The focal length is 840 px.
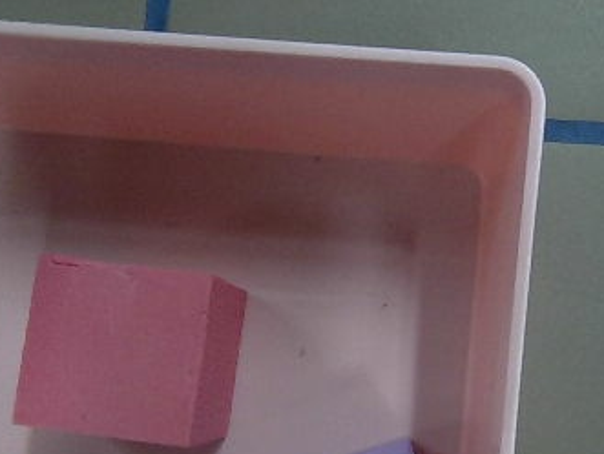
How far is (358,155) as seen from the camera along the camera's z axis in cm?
36.3

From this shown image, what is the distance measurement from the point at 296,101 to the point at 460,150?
0.239 feet

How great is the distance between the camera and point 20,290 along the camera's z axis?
0.38 m

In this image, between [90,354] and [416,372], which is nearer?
[90,354]

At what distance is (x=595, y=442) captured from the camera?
1.098 feet

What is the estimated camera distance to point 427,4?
373mm

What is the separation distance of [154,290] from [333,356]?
8.6 centimetres

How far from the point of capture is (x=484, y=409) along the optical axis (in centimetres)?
29.0

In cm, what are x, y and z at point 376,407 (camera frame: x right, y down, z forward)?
(3.1, 7.6, 34.8)

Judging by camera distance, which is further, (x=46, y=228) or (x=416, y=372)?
(x=46, y=228)

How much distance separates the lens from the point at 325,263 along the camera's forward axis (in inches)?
14.16

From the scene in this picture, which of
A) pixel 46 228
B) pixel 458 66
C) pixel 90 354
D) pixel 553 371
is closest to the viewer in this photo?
pixel 458 66

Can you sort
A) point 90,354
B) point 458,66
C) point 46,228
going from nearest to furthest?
1. point 458,66
2. point 90,354
3. point 46,228

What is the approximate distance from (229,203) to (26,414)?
11.9 cm

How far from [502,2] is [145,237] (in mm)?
185

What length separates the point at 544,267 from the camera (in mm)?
348

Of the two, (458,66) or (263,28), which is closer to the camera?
(458,66)

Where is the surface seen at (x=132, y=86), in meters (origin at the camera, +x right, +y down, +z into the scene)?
(-0.059, -0.049, 0.317)

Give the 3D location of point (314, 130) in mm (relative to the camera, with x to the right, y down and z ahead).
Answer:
(5, -38, 337)

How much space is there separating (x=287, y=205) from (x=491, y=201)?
0.287 ft

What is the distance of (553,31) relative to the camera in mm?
364

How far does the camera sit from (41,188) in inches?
15.04

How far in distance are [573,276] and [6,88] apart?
0.769 ft
